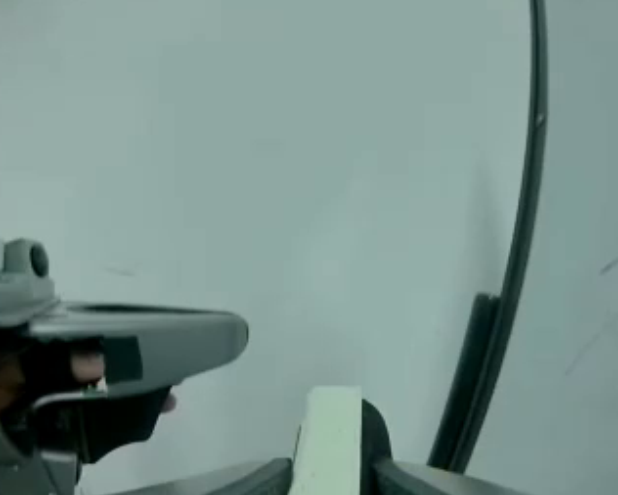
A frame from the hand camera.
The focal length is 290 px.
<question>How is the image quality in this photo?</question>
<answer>The picture is somewhat soft and low in detail, with a cool greenish tint.</answer>
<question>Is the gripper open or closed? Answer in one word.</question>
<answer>Closed</answer>
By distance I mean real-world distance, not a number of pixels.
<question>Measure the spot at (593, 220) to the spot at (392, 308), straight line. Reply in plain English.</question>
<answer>477 millimeters or so.</answer>
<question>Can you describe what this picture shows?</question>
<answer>A gripper holds a pale, blocky object in front of a plain light surface with a dark curved strip on the right, while part of a grey device with fingers around it shows at the left.</answer>
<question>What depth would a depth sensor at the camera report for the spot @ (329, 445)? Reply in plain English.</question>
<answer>92 millimeters.</answer>
